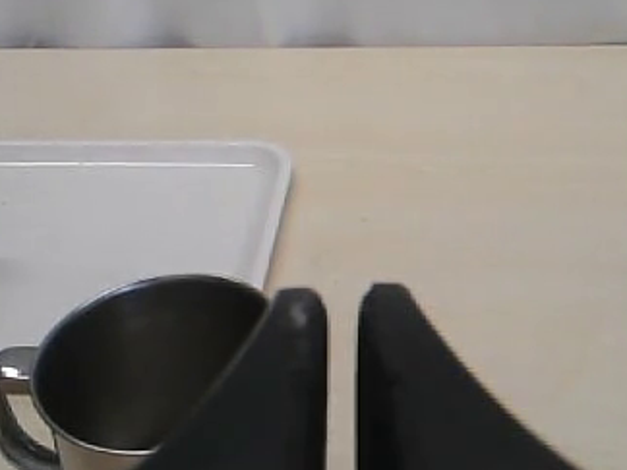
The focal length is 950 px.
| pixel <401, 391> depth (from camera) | 3.5 inches |
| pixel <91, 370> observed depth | 13.5 inches |
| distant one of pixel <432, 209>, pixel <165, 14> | pixel <165, 14> |
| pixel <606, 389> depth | 16.1 inches |
